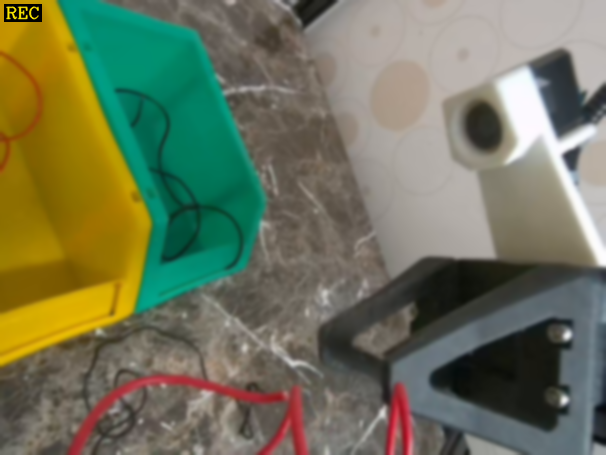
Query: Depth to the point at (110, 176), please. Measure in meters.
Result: 0.259 metres
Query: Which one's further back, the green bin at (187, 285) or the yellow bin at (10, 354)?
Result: the green bin
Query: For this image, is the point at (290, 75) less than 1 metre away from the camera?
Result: yes
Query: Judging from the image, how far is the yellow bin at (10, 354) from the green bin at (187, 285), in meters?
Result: 0.123 metres
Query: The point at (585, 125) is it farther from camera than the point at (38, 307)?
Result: no
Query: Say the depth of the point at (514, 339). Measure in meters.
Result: 0.161 metres
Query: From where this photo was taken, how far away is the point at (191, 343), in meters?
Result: 0.348 metres
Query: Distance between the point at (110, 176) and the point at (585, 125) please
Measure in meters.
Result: 0.237 metres
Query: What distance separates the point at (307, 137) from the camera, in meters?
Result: 0.637 metres
